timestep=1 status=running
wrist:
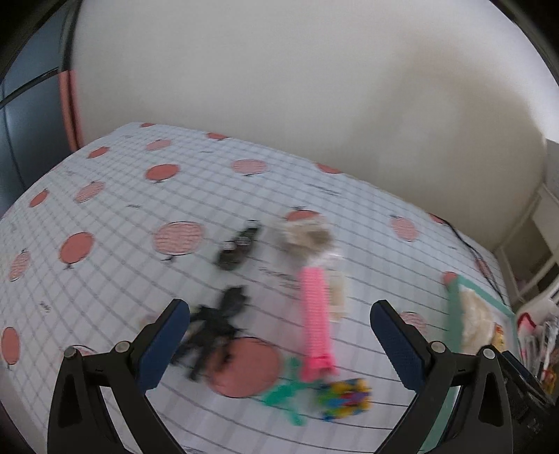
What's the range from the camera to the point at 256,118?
51.7 cm
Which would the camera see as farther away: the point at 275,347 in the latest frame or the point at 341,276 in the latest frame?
the point at 341,276 in the latest frame
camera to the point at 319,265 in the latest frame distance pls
23.9 cm
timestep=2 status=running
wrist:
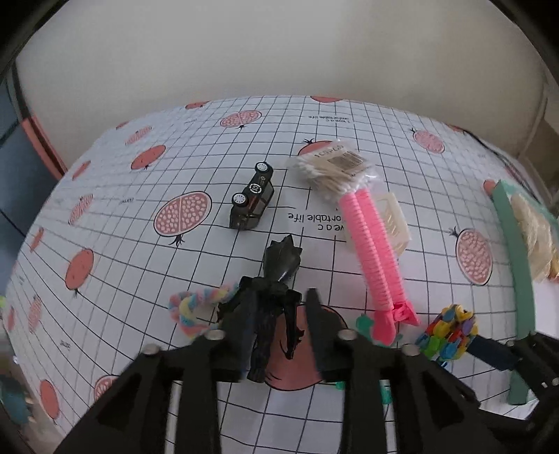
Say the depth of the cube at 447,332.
10.2 cm
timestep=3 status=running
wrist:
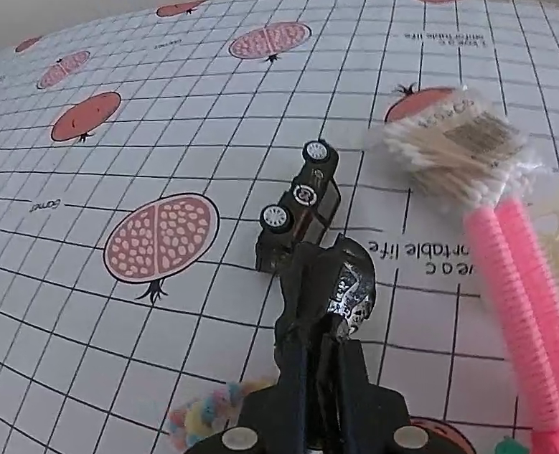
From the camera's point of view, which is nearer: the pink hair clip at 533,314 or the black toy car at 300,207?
the pink hair clip
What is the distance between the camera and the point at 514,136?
19.4 cm
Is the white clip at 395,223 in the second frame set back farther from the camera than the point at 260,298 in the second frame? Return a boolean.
true
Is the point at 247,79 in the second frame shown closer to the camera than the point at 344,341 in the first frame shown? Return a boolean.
false
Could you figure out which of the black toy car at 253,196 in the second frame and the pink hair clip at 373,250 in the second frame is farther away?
the black toy car
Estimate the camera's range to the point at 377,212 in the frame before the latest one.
13.2 cm
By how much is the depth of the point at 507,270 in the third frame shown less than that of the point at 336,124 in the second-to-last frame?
15.7 cm
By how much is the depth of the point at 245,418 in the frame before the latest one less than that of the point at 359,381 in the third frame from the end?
3.6 cm
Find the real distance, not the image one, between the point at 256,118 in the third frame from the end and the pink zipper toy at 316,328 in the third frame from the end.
54.1 cm
